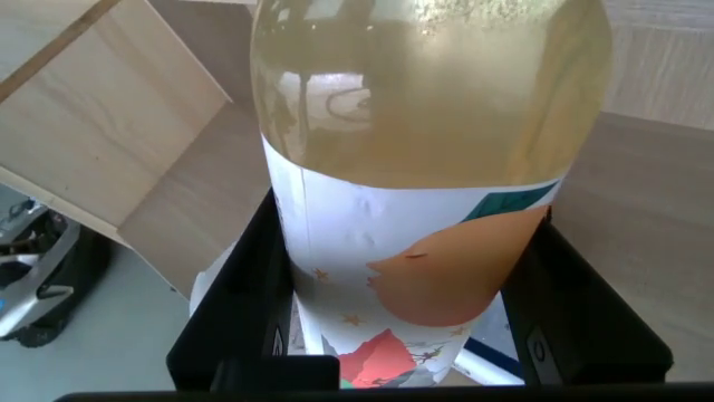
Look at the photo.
Q1. From where the camera sits, does pixel (211, 72) lie nearer than pixel (21, 353)?
A1. yep

Q2. Taking 20 centimeters as the threshold, is pixel (644, 61) beyond it from the camera?
A2. yep

Q3. Please give distance of pixel (661, 58) from pixel (644, 61). I need it in centimetres.
A3. 1.4 centimeters

Q4. in the picture how much farther away pixel (208, 203) is than pixel (661, 58)
I need it in centimetres.
A4. 25.1 centimeters

Q5. Range to pixel (49, 254)? I need it in centimetres.
A5. 157.6 centimeters

Q6. Could you tell me how far apart pixel (211, 72) and pixel (163, 139) really are? I need it in centimetres.
A6. 15.3 centimeters

Q7. Could you check if pixel (163, 139) is closer to the camera than 120 centimeters?
A7. yep

Q8. From pixel (21, 353), how far is pixel (49, 254)? I need it in centimetres.
A8. 47.7 centimeters

